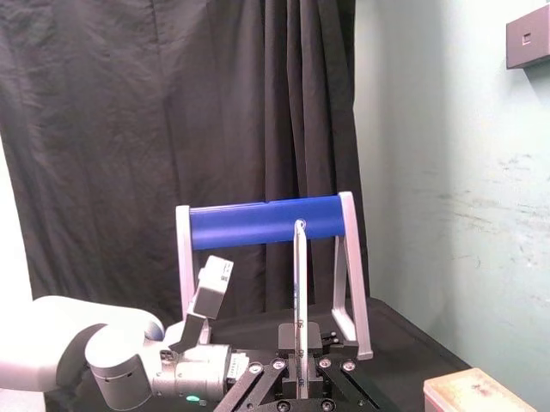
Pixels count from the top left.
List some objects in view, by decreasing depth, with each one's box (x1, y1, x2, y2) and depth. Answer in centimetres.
black curtain: [0, 0, 367, 324]; 124.1 cm
gray wall box: [506, 4, 550, 69]; 61.6 cm

